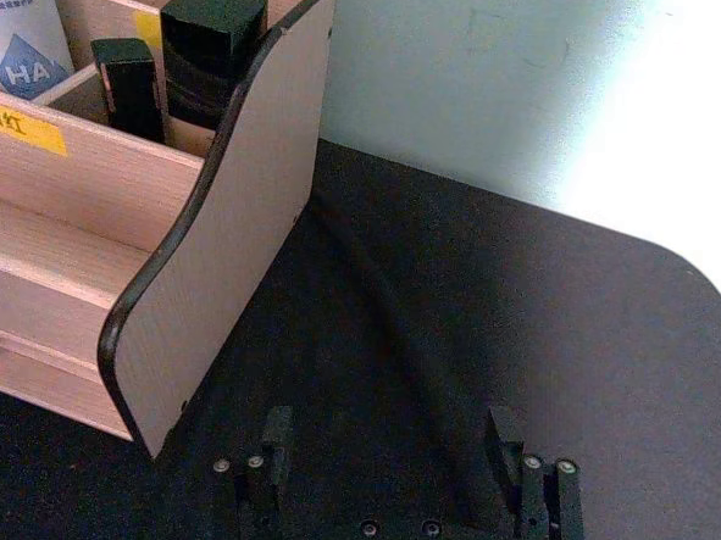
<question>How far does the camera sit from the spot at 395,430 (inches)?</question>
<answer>9.2 inches.</answer>
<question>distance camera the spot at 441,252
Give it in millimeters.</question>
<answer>314 millimeters.</answer>
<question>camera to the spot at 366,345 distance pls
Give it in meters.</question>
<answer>0.261 meters.</answer>
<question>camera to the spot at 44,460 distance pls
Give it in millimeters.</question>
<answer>201 millimeters.</answer>
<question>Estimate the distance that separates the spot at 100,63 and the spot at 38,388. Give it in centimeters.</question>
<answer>14.1 centimeters.</answer>
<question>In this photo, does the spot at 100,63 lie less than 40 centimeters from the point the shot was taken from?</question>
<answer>Yes.</answer>
